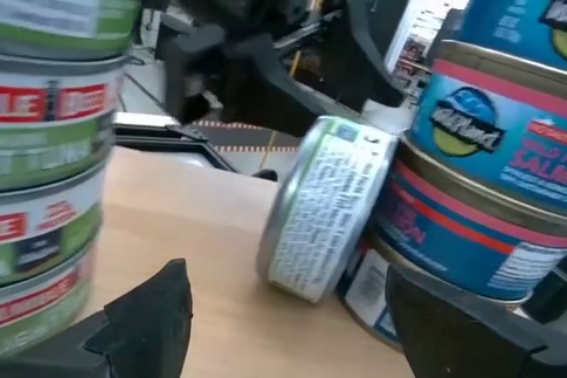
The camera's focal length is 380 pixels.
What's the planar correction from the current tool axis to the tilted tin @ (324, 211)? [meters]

right: 0.014 m, up: 0.005 m

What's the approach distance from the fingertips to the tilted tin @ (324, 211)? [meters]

0.041 m

